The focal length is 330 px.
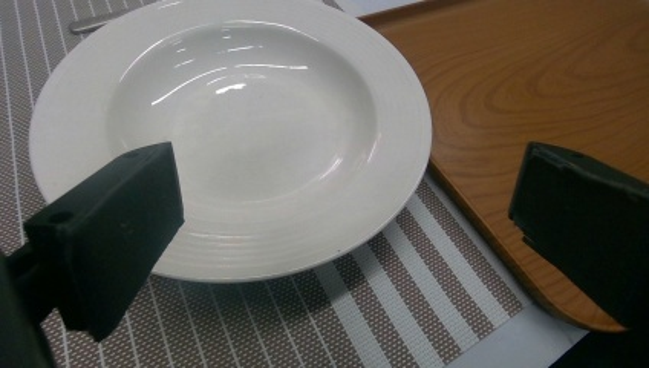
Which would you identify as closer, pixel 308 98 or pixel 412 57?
pixel 308 98

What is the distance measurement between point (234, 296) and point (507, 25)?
332 millimetres

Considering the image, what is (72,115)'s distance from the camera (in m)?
0.173

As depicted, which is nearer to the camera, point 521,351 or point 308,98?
point 521,351

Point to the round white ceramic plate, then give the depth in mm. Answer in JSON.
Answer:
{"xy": [231, 129], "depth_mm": 208}

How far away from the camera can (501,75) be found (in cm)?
26.8

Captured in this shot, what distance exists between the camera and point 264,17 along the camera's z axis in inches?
9.31

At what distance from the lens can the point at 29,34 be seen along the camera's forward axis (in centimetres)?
24.3

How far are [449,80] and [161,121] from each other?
0.211 metres

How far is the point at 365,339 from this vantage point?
6.14 inches

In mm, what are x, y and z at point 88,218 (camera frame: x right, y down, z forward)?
(-40, 6, 56)

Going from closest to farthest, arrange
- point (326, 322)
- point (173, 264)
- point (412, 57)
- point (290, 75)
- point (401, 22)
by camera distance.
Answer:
point (173, 264)
point (326, 322)
point (290, 75)
point (412, 57)
point (401, 22)

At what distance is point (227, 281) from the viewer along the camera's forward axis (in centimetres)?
13.2

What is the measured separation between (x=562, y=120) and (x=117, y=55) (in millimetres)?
310

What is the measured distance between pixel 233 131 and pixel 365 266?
114 millimetres

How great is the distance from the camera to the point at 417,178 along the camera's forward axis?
17.1 cm

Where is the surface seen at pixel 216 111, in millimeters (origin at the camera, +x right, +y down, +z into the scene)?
(-69, -47, 214)

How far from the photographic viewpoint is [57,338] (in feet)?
0.470
